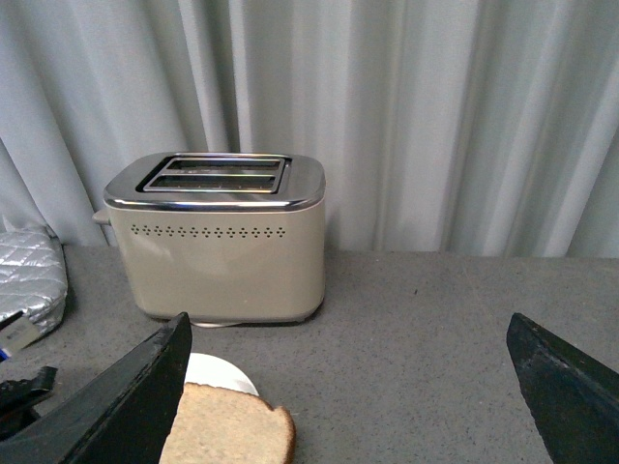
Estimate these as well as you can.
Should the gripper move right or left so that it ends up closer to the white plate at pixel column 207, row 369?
Left

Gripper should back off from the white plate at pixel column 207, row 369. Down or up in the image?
Up

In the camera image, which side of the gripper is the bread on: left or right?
Left

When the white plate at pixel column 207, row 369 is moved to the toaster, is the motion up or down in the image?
Up

